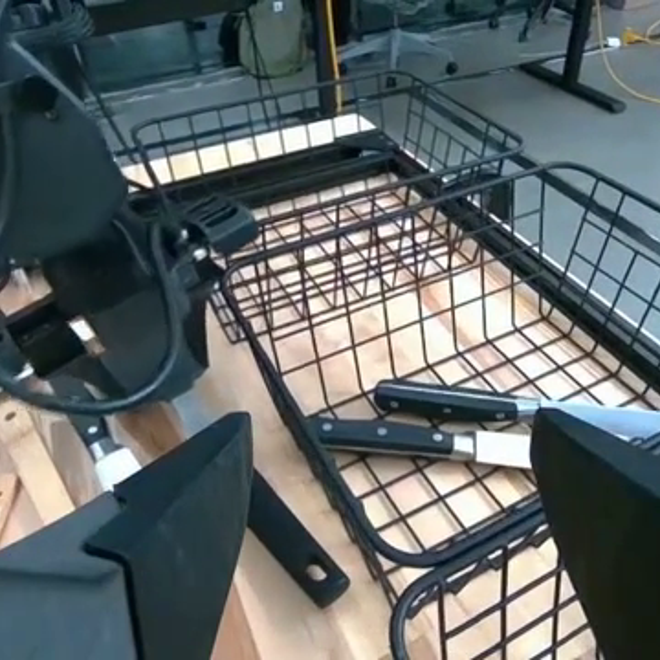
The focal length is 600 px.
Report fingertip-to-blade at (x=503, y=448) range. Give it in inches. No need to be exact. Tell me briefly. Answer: 12 inches away.
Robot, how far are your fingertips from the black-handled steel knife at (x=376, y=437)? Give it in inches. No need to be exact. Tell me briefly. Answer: Looks like 11 inches.
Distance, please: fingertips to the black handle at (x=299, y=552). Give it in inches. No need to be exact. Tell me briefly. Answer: Close to 10 inches.
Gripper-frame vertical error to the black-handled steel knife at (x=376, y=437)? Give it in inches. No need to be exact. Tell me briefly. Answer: It's 6 inches down.
